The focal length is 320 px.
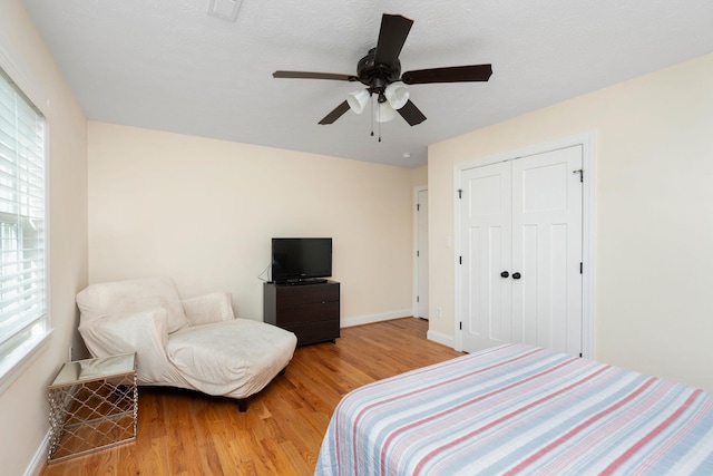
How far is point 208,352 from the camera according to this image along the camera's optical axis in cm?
240

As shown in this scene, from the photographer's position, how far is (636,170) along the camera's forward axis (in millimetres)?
2369

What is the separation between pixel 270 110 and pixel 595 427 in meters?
2.98

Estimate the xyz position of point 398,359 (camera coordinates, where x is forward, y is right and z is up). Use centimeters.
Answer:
(343, 44, -129)

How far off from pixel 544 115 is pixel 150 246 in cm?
404

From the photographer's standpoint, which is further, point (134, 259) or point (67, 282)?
point (134, 259)

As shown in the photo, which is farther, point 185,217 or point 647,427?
point 185,217

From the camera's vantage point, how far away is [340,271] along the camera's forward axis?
15.1 ft

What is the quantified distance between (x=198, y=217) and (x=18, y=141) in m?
2.04

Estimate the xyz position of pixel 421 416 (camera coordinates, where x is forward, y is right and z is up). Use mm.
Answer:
(1146, 231, -632)

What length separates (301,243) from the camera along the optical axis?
399 cm

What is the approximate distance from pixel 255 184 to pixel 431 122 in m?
2.18

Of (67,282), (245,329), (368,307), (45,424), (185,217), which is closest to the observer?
(45,424)

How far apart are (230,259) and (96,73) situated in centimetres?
212

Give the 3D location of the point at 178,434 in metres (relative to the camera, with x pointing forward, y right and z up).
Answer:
(2.11, -1.16, -1.28)

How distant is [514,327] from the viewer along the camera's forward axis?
10.4 feet

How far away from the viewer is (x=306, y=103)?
8.95ft

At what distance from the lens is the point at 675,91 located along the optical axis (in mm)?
2180

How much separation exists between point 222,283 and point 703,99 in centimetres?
439

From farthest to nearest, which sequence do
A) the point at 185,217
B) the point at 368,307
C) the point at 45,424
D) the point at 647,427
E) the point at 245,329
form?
the point at 368,307
the point at 185,217
the point at 245,329
the point at 45,424
the point at 647,427

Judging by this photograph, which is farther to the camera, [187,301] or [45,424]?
[187,301]

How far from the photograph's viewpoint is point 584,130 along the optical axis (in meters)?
2.63

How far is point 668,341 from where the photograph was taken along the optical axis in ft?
7.25
